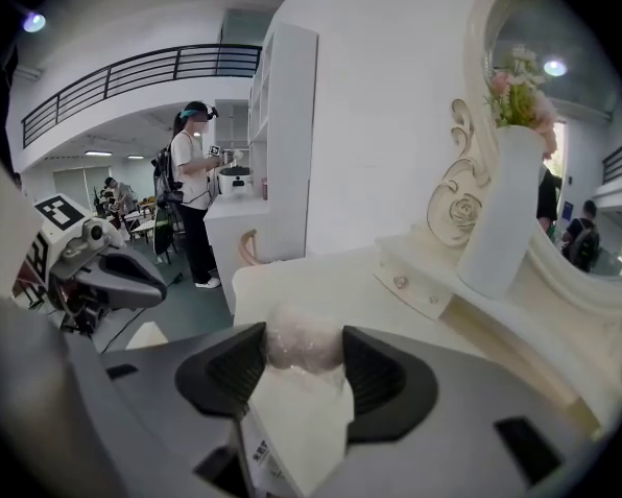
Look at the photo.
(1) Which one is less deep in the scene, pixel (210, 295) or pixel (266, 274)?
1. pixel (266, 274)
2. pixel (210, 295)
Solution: 1.
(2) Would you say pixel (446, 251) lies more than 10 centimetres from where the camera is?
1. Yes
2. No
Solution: 1.
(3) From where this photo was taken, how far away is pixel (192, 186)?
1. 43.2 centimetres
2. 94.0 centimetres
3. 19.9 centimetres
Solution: 2.
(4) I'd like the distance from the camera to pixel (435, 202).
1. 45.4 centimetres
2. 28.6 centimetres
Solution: 2.
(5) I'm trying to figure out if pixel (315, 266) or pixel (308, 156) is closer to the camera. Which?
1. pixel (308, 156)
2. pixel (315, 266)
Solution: 2.
